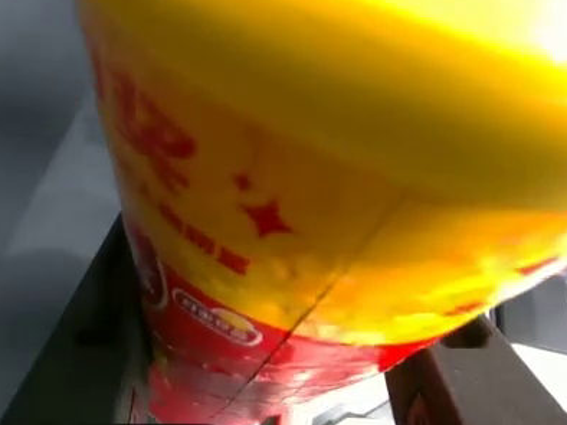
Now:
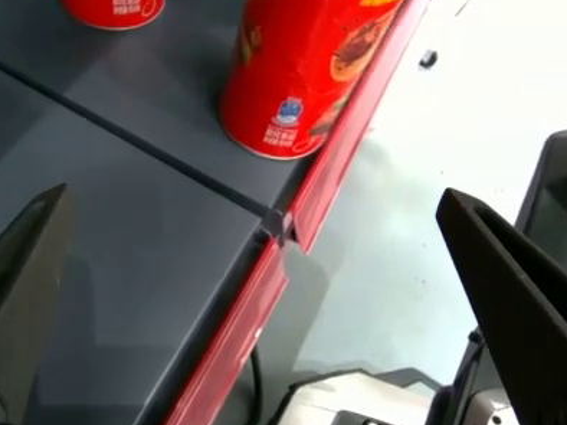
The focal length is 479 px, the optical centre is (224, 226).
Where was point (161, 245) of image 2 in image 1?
out of view
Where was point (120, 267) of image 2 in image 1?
out of view
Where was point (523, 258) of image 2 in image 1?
on the gripper
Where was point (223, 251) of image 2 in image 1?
out of view
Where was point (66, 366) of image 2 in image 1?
out of view
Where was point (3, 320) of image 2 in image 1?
on the gripper
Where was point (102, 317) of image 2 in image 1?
out of view
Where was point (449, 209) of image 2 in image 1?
on the gripper
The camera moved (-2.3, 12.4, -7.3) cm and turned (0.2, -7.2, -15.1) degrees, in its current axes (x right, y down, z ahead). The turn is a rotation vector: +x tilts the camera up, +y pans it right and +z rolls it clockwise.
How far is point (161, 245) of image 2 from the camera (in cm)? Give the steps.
Same point in image 1: out of view, so can't triangulate
Depth by eye ≈ 23.9 cm
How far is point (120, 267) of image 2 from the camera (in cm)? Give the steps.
Same point in image 1: out of view, so can't triangulate
Depth by eye ≈ 23.1 cm
